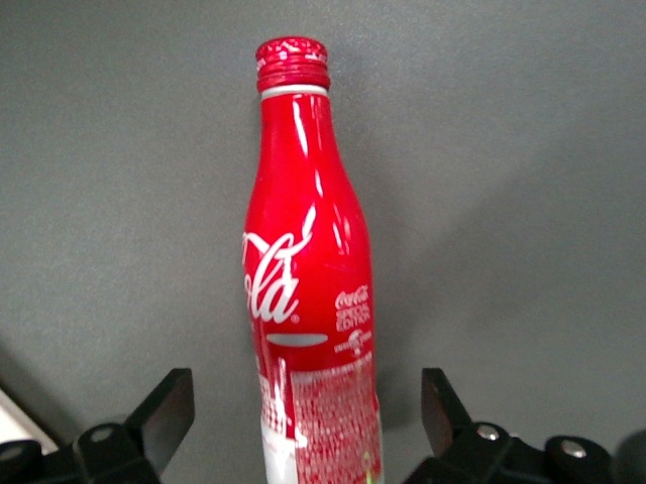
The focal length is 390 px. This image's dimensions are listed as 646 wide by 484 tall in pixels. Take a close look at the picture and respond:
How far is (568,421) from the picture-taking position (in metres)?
0.20

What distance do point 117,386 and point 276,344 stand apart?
3.99 inches

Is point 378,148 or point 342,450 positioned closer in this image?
point 342,450

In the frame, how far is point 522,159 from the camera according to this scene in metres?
0.18

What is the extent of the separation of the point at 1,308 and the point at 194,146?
11.8cm

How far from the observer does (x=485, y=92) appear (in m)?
0.18

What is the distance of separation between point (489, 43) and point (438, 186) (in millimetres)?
69

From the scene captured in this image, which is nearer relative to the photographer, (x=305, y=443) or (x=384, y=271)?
(x=305, y=443)

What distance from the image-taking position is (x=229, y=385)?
18.8 centimetres

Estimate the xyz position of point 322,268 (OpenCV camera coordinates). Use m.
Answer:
(-0.002, 0.009, 0.135)

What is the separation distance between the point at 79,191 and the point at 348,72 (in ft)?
0.44

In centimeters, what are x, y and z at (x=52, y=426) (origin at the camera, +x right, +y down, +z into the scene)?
(-13.3, 8.9, 18.6)

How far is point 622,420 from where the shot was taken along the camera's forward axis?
0.20m

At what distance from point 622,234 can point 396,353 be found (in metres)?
0.12

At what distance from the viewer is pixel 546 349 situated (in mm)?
192

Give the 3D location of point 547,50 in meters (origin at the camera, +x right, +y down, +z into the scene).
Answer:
(0.102, -0.089, 0.179)

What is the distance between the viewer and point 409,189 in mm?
182

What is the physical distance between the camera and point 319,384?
0.14 m

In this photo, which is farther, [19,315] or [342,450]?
[19,315]

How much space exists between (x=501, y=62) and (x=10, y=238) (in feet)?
0.79

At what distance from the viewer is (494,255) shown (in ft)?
0.61
